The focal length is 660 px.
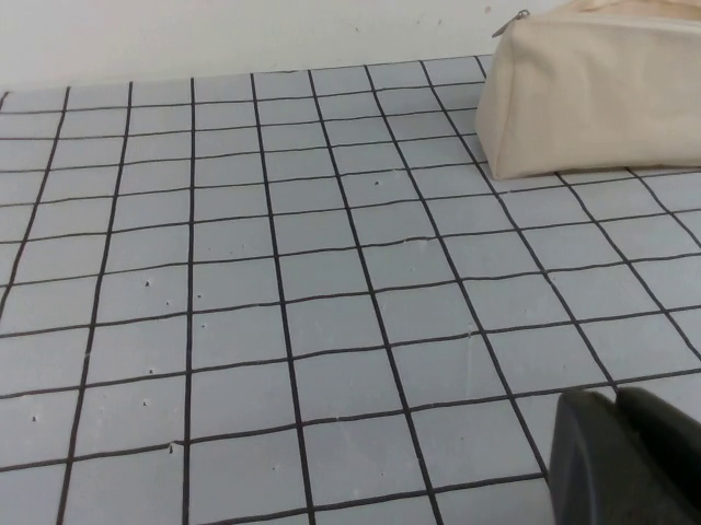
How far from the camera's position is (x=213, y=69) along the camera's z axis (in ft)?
1.854

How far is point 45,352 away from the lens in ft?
1.077

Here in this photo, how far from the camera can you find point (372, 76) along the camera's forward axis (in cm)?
57.4

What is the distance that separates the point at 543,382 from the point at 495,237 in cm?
11.2

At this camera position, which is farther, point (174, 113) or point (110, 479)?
point (174, 113)

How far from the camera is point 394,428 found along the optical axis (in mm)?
293

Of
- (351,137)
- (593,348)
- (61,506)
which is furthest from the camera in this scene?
(351,137)

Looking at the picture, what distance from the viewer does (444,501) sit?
26.6 cm

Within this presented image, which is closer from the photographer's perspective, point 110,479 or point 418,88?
point 110,479

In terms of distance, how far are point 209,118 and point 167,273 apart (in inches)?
7.37

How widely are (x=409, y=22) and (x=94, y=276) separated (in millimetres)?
351

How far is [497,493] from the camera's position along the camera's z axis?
0.881ft

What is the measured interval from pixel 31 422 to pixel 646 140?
376 millimetres

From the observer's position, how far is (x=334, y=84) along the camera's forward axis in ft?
1.843

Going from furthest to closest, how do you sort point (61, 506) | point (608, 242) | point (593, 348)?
1. point (608, 242)
2. point (593, 348)
3. point (61, 506)

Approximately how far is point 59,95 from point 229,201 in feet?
0.723

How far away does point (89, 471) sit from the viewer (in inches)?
10.90

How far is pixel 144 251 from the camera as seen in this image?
39.0cm

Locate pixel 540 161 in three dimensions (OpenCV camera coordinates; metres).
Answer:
(0.126, -0.071, 0.430)

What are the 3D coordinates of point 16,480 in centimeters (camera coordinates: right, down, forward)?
(-13.5, 8.6, 27.4)

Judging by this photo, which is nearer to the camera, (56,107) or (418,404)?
(418,404)

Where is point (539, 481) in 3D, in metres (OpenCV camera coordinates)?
(0.079, 0.086, 0.273)

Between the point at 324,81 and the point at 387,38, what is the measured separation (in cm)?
6.7
